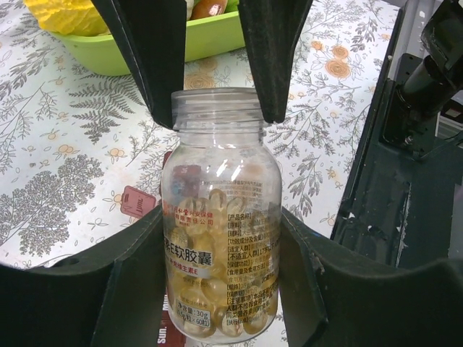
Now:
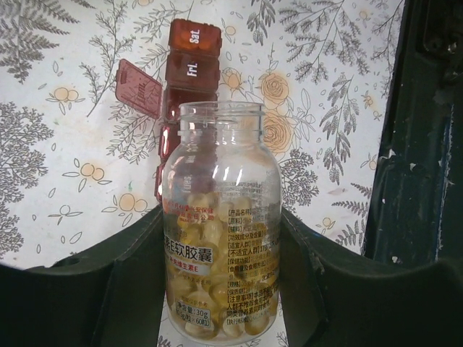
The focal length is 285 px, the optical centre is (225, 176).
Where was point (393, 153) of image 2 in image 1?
[352, 215]
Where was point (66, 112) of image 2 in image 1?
[114, 162]
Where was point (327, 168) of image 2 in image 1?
hidden
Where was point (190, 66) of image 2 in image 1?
hidden
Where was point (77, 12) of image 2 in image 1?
[135, 107]
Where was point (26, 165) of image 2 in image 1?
[83, 190]
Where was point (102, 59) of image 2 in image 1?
[143, 134]
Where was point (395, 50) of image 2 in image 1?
[359, 140]
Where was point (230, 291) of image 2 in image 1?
moved
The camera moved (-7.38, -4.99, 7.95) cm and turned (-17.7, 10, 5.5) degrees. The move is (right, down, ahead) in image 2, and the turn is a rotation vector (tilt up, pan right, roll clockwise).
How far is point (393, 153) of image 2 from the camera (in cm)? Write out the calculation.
In image 1: (352, 215)
Lens distortion: small
With the camera's turn undone = (352, 215) rotated by (17.7, -10, -5.5) degrees = (296, 117)
Shift in x = 296 - 393 = -97 px
Pixels from centre = 296 - 225 = 71 px
Depth = (focal length * move right - pixels from centre * move ahead) / shift = (285 * (-7.38) - 71 * 7.95) / (-97) = (-2103.3 - 564.45) / (-97) = -2667.75 / (-97) = 27.5 cm
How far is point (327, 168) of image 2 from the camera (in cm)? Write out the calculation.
In image 1: hidden, so can't triangulate
Estimated depth: about 24.8 cm
